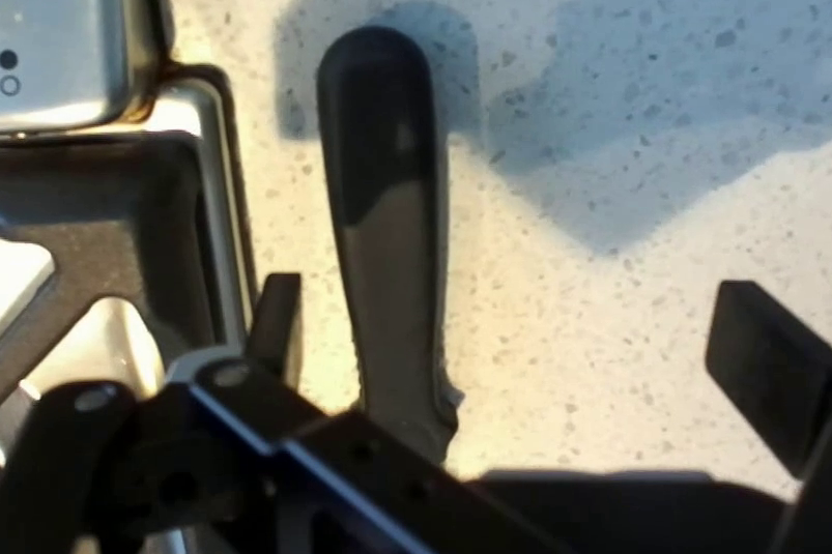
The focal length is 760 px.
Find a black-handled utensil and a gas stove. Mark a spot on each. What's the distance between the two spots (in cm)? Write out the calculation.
Black-handled utensil: pixel (385, 226), depth ≈ 19.8 cm
Gas stove: pixel (77, 179), depth ≈ 17.6 cm
Difference in the image plane ≈ 7.3 cm
Depth difference = 19.8 - 17.6 = 2.2 cm
Distance = √(difference in the image plane² + depth difference²) = √(7.3² + 2.2²) = 7.6 cm
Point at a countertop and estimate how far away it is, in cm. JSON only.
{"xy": [575, 371], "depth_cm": 24.3}
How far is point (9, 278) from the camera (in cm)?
25.9
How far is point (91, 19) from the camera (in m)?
0.17
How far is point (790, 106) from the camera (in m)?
0.21
